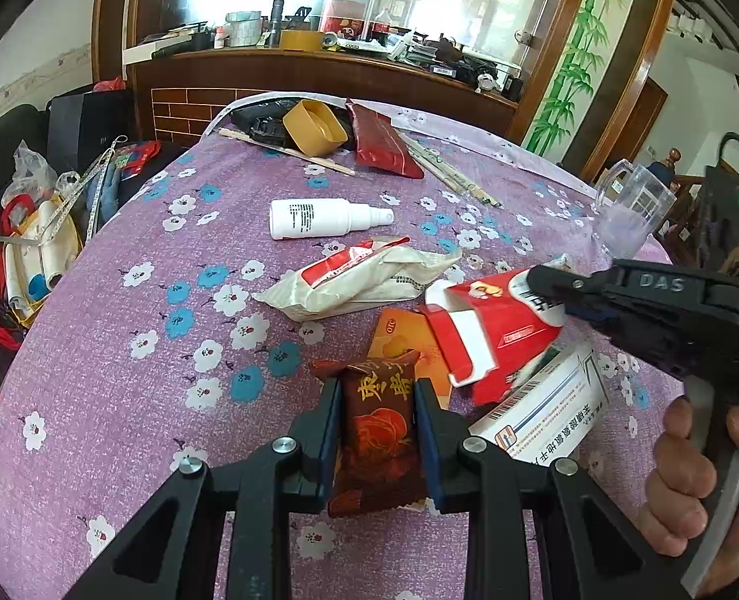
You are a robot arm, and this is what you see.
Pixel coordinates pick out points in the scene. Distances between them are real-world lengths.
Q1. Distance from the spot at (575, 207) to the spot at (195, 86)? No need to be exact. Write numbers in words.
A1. thirty-eight inches

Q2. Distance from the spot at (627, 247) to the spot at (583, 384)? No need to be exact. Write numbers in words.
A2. fourteen inches

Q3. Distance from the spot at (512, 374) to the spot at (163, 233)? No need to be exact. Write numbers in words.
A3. eleven inches

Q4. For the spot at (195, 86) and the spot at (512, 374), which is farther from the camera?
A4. the spot at (195, 86)

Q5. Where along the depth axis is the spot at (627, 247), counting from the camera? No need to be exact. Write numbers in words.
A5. fourteen inches

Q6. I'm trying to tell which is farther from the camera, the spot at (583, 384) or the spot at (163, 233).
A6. the spot at (163, 233)

